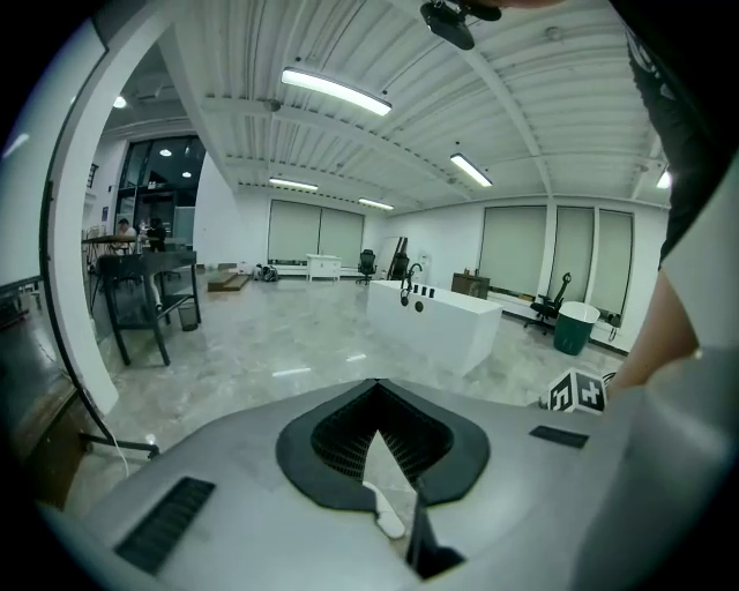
Question: At which pixel can you see a long white counter, and how far away, in centimetres?
Answer: (x=445, y=323), 144 cm

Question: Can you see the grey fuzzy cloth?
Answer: No.

